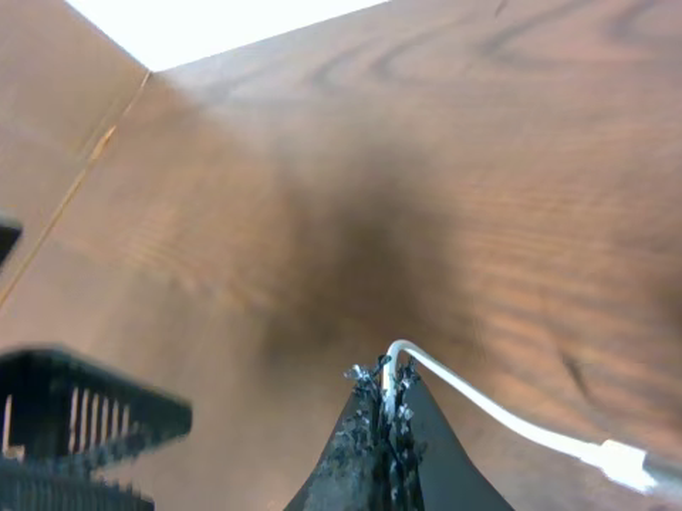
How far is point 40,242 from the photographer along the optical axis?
30.73 inches

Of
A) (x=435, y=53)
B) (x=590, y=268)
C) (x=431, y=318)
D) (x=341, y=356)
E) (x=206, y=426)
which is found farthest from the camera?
(x=435, y=53)

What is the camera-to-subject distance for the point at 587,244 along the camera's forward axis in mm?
226

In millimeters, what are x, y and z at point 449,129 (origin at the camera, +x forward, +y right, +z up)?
(326, 78, 90)

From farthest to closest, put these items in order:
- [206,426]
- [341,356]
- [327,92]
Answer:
1. [327,92]
2. [206,426]
3. [341,356]

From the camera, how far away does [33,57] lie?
74.0 centimetres

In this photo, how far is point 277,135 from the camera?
1.549ft

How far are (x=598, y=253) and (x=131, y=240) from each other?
0.515 meters

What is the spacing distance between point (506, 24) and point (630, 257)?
218 mm

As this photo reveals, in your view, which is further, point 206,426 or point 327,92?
point 327,92

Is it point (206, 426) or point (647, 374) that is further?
point (206, 426)

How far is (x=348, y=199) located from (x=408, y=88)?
0.108m

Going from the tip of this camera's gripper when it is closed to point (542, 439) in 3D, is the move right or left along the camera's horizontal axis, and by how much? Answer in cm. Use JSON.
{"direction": "right", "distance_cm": 8.3}

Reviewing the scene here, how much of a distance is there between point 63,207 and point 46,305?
224 millimetres

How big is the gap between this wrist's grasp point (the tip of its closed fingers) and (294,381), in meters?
0.222

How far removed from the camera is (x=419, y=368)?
25.5cm

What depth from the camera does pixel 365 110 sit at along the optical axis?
400mm

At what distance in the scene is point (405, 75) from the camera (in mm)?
388

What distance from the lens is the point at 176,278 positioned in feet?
1.520

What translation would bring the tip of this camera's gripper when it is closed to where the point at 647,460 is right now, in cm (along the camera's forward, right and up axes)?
(7.9, 11.5, -4.7)

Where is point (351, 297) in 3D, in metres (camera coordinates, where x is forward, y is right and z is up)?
(0.311, 0.008, -0.028)

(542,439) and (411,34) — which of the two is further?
(411,34)

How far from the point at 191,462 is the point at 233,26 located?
0.550 meters

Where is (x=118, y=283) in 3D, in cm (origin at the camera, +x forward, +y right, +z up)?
(53.7, -24.8, -3.1)

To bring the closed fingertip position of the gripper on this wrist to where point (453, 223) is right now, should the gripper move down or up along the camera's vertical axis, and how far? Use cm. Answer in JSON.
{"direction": "up", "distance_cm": 5.5}

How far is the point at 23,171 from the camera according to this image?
75.2 cm

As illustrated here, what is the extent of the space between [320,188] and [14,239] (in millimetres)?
230
